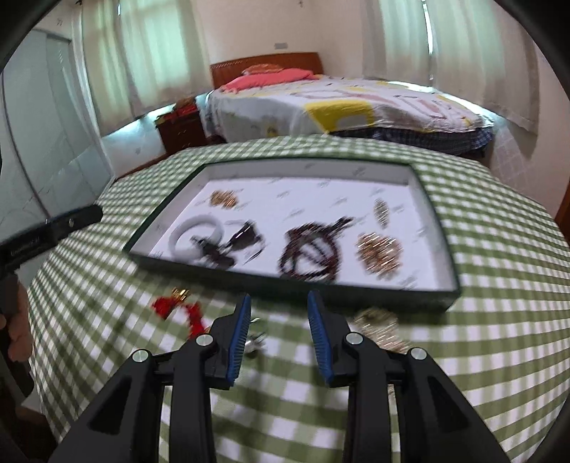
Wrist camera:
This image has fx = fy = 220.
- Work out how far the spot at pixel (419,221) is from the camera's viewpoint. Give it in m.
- 0.216m
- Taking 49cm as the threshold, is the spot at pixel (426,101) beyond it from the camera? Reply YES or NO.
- YES
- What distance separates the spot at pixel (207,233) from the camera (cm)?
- 25.4cm
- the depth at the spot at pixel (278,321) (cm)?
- 16.5cm
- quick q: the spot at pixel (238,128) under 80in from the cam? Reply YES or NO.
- YES
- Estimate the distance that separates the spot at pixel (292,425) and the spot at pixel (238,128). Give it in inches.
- 49.3in
